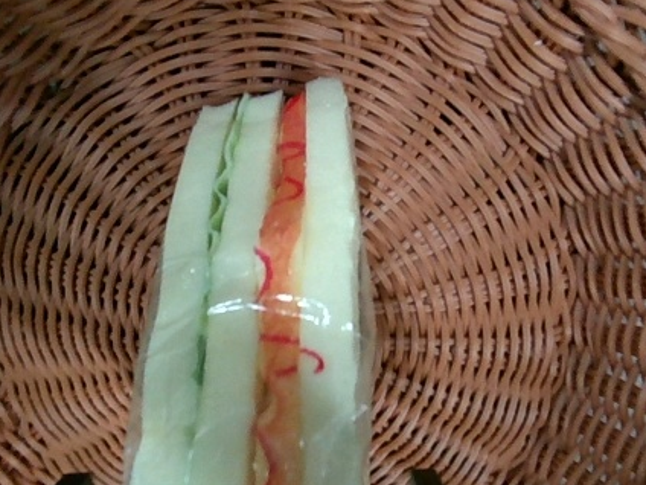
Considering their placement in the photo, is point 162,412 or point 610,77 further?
point 610,77

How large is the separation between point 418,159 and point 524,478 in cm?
12.8

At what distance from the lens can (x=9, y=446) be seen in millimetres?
226

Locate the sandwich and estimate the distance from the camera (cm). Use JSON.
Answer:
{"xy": [253, 362], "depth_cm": 13.5}

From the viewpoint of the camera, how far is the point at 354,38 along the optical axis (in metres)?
0.197

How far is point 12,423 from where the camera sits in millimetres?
225

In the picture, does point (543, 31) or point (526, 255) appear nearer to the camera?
point (543, 31)

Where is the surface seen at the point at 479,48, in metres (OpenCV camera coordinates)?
(0.050, -0.061, 0.188)

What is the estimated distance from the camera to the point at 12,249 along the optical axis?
0.215 m

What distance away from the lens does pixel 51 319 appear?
0.725 feet

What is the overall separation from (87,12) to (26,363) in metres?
0.129

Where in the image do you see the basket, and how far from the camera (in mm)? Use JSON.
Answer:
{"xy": [576, 194], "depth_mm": 198}

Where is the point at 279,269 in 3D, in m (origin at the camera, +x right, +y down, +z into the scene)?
(-0.010, 0.007, 0.145)

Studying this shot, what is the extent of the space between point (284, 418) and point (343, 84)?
4.53 inches

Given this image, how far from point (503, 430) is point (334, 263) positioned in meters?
0.123

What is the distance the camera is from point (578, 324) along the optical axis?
0.694ft

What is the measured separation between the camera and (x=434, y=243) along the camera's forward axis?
21.5 cm

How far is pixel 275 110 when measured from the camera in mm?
178
